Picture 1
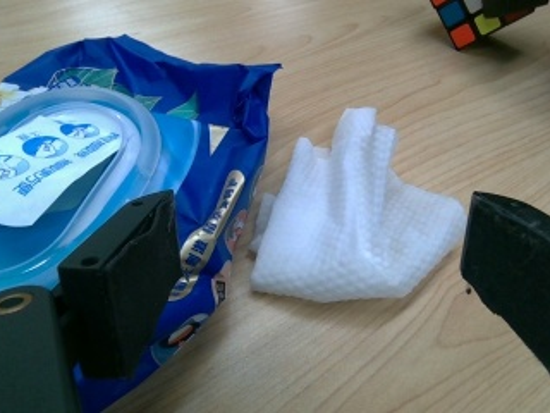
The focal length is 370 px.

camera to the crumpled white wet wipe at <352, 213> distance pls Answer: about 160mm
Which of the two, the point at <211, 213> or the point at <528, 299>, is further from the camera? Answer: the point at <211, 213>
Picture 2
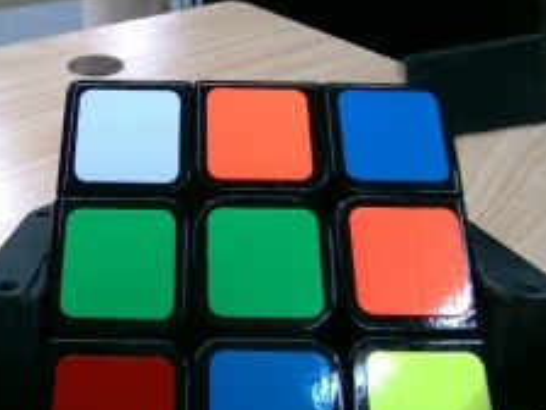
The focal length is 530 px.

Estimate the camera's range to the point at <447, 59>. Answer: about 153mm
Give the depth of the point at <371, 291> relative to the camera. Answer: about 78mm
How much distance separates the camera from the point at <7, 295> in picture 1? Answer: about 67mm
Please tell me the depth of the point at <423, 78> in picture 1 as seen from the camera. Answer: about 266mm
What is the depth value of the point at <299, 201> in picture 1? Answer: about 174mm
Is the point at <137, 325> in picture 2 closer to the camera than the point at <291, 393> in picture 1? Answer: yes
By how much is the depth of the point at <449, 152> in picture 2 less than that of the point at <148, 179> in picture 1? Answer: 54mm
